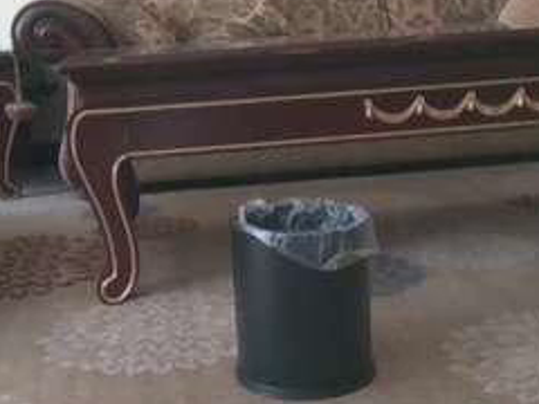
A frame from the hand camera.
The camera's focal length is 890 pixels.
End to end, the trash bin spans about 0.3 meters.
The real-world width of the trash bin is close to 0.2 meters.
Relative to the camera, the table sits at a depth of 1.8 meters.
